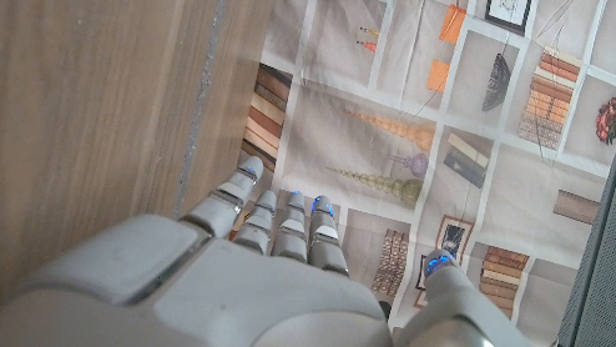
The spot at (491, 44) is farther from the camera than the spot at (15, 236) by 17.4 inches.
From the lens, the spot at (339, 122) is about 22.2 inches away.
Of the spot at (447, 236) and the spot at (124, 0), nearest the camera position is the spot at (124, 0).
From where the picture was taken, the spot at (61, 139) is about 5.4 inches away.
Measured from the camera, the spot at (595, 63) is 22.9 inches away.
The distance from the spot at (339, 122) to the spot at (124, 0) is 17.2 inches.
